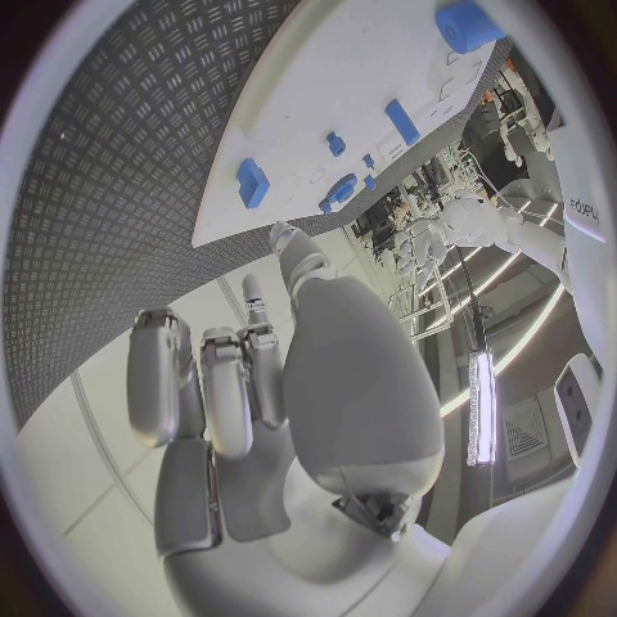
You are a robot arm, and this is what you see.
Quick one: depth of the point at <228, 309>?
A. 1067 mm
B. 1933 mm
A. 1067 mm
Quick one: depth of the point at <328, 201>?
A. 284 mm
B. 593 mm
A. 284 mm
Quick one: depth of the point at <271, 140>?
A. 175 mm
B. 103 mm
B. 103 mm
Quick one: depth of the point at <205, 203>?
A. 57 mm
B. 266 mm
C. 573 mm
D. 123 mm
D. 123 mm
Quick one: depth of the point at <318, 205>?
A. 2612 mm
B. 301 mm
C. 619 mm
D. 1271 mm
B. 301 mm
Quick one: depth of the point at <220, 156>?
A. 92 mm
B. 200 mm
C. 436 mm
A. 92 mm
